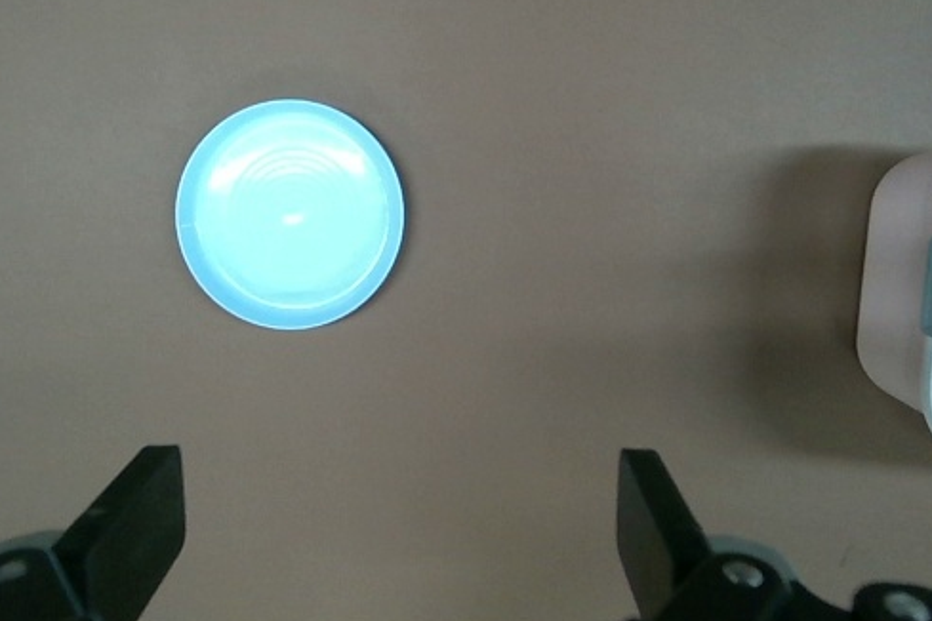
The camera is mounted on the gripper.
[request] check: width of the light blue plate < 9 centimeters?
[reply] No.
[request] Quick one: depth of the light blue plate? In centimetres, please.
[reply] 60.4 centimeters.
